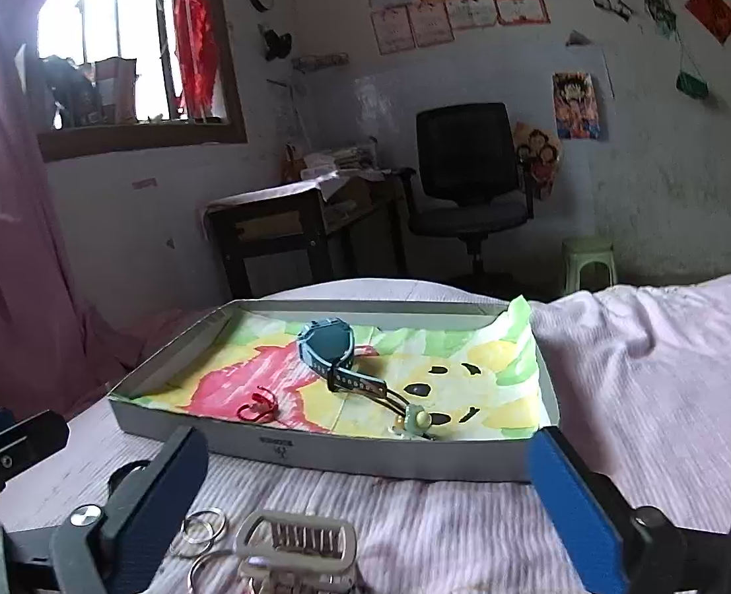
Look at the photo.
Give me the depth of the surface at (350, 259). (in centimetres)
229.9cm
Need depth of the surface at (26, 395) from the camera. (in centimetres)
50.5cm
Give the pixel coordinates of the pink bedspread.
(692, 400)
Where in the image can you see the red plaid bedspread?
no red plaid bedspread visible
